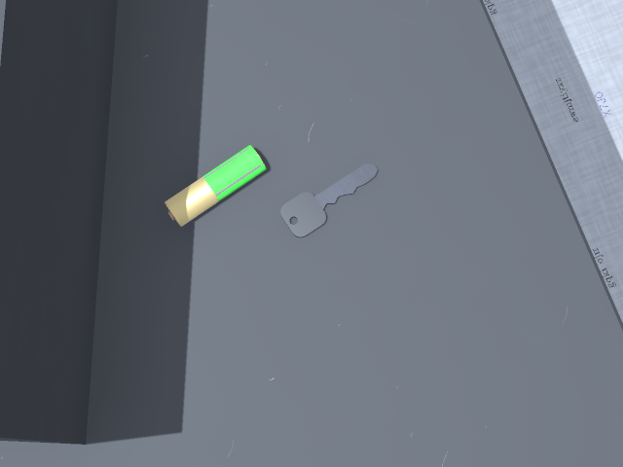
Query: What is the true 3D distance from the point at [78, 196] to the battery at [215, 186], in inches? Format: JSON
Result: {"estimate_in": 3.0}
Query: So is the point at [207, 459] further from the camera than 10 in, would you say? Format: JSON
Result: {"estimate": true}
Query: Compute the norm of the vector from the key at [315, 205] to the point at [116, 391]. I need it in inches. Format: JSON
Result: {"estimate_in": 5.1}
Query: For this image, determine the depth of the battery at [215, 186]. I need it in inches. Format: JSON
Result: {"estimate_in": 26.1}
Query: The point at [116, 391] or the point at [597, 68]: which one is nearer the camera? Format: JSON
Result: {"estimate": "point at [116, 391]"}
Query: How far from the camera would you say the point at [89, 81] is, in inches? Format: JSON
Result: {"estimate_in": 24.6}
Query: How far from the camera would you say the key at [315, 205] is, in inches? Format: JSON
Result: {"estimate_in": 26.4}
